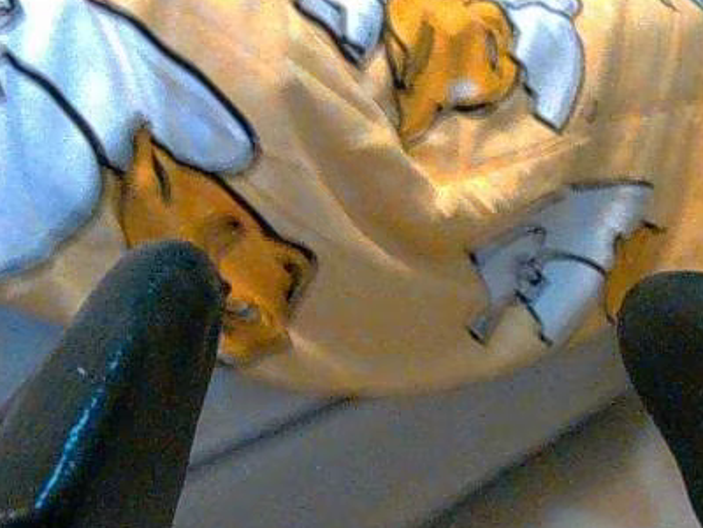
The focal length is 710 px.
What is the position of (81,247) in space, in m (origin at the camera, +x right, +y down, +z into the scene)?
(-0.146, -0.009, 0.391)

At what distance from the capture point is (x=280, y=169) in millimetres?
432

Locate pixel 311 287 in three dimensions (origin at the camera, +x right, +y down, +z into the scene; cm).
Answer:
(-2.6, 1.5, 47.0)

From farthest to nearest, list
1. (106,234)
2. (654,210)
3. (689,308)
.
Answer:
(654,210) → (106,234) → (689,308)

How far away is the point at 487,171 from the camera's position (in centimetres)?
54.7

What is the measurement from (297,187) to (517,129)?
0.220m

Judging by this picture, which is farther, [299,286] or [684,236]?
[684,236]

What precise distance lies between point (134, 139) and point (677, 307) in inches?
14.07

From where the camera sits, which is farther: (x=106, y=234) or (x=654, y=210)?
(x=654, y=210)

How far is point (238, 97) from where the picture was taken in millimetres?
413

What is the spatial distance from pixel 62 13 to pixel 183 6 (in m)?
0.066

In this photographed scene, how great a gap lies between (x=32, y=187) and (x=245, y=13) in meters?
0.154

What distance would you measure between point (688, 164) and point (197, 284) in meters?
0.785

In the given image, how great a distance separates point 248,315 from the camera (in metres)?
0.455

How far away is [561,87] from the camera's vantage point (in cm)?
59.8

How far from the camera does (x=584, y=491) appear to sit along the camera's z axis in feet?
2.944

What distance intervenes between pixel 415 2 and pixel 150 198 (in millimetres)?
259

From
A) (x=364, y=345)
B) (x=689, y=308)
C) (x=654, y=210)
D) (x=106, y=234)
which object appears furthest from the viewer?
(x=654, y=210)

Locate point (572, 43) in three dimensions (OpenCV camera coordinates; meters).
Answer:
(0.192, -0.192, 0.610)

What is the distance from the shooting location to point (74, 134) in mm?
383

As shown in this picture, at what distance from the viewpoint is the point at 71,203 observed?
0.384m

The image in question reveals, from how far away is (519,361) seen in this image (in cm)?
66.9

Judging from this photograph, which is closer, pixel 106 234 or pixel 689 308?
pixel 689 308
